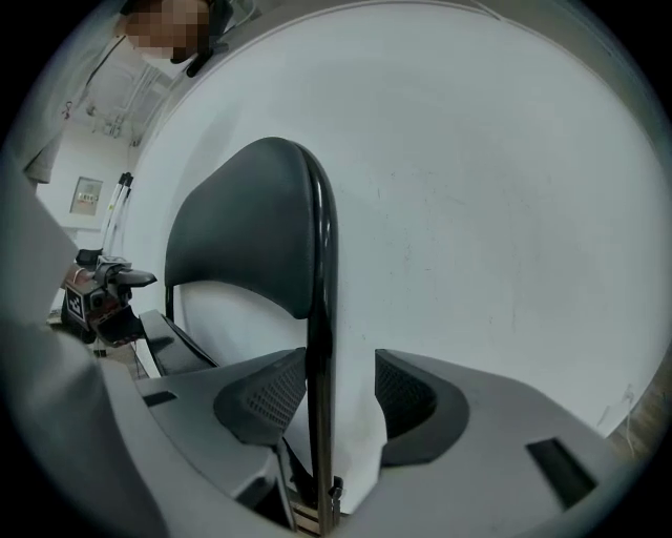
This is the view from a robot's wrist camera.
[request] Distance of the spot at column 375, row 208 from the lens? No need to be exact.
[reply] 16 cm.
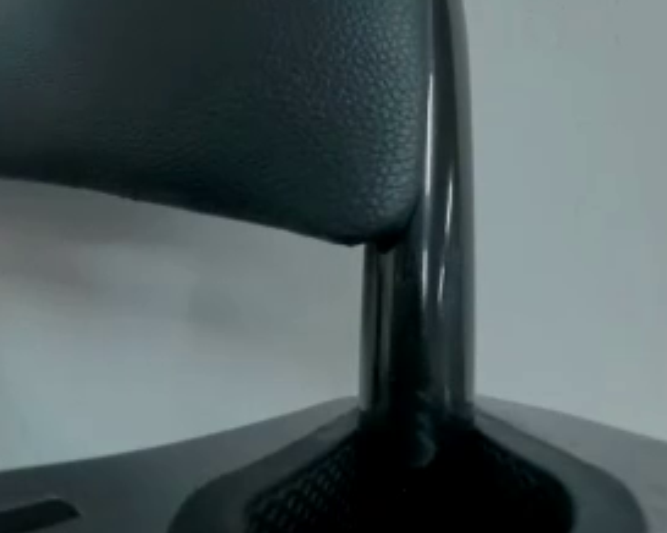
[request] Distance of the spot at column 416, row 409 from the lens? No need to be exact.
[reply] 9 cm.
